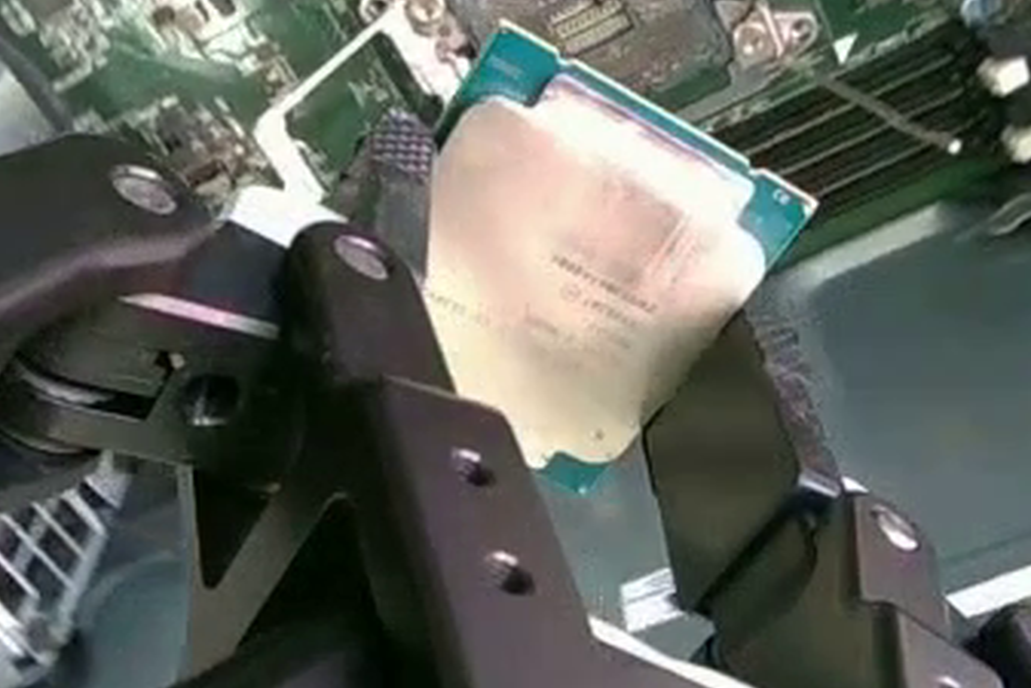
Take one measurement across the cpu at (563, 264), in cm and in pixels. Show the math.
Actual size ≈ 4.0 cm
Opposite edges: (429, 184), (702, 347)
Size in pixels = sqrt((702 - 429)^2 + (347 - 184)^2) = 318 px
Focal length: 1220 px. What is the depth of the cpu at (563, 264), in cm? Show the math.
Distance = focal length * actual size / size in pixels = 1220 * 4.0 / 318 = 15.3 cm
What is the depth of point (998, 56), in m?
0.299
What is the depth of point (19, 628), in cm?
33.3
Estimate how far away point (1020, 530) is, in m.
0.233
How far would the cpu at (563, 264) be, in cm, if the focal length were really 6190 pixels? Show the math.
Distance = focal length * actual size / size in pixels = 6190 * 4.0 / 318 = 77.9 cm
